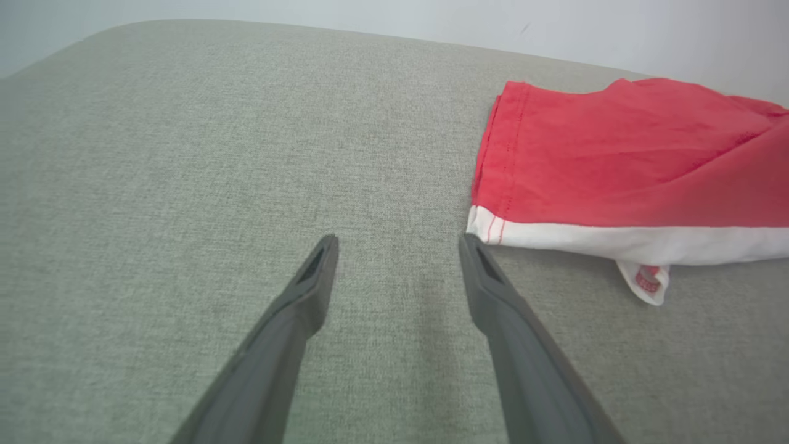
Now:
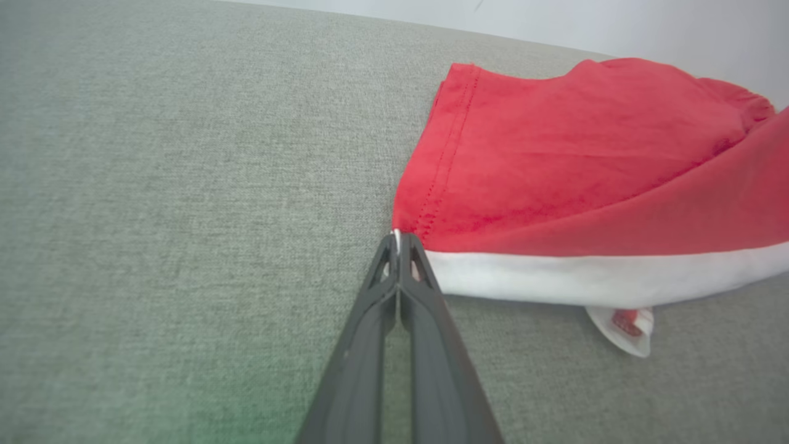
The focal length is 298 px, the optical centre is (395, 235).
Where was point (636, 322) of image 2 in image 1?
[656, 276]
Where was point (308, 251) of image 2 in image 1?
[401, 211]
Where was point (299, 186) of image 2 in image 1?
[392, 168]
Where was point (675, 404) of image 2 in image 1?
[684, 347]
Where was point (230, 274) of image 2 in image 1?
[350, 221]
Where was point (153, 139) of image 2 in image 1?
[285, 130]
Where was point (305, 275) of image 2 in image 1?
[400, 226]
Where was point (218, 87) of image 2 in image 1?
[325, 95]
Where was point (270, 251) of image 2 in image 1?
[375, 209]
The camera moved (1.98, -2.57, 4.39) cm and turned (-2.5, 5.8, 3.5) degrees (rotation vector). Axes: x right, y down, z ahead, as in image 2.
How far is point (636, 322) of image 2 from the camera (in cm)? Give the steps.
Same point in image 1: (656, 276)
Lens distortion: too large to triangulate
Depth by eye ≈ 11.4 cm
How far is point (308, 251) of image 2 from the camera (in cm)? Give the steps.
Same point in image 1: (401, 211)
Lens distortion: small
Without the rotation = (401, 211) rotated by (2.5, -5.8, -3.5) degrees = (369, 198)
Disparity in x = 369 - 308 = 61 px
Pixels from centre = 369 - 395 = -26 px
Depth = (focal length * move right - pixels from centre * move ahead) / disparity = (298 * 1.98 - (-26) * 4.39) / 61 = (590.04 - (-114.14)) / 61 = 704.18 / 61 = 11.5 cm
